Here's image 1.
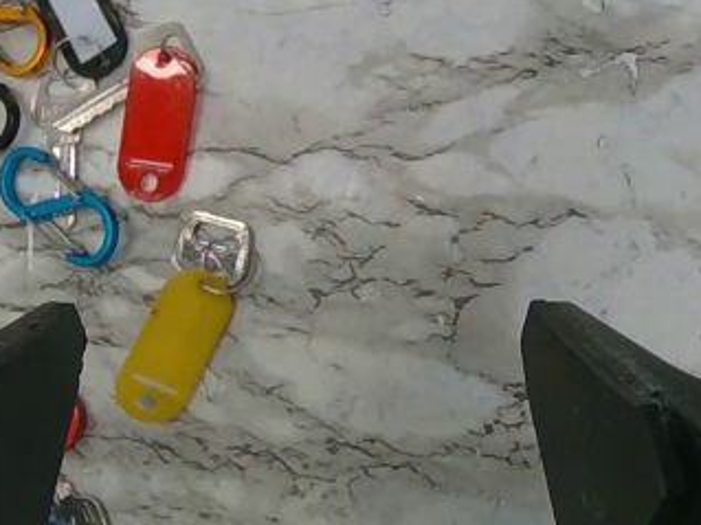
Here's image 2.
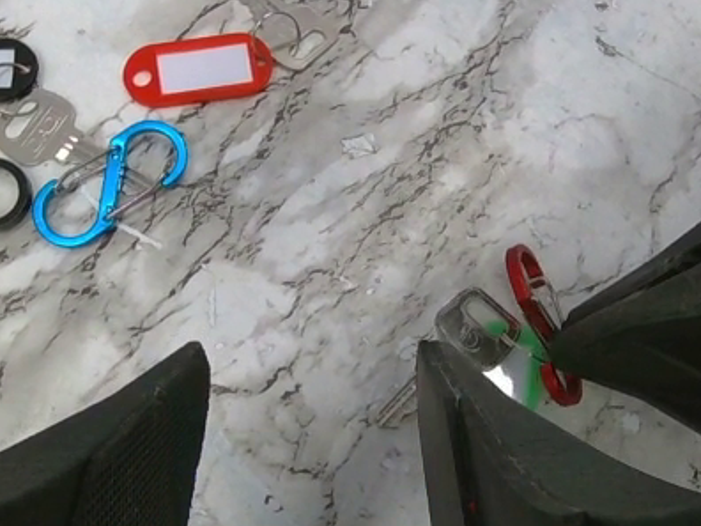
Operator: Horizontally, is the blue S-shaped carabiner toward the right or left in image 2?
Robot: Left.
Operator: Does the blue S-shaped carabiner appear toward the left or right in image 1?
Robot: Left.
